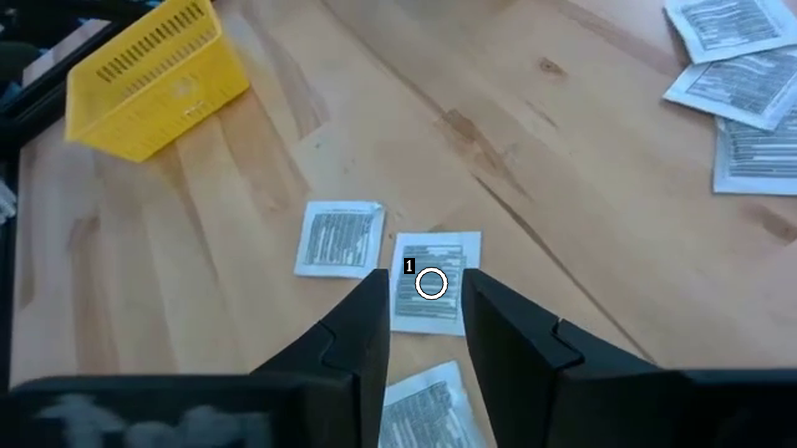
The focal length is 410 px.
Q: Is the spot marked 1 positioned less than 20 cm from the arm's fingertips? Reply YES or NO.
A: YES
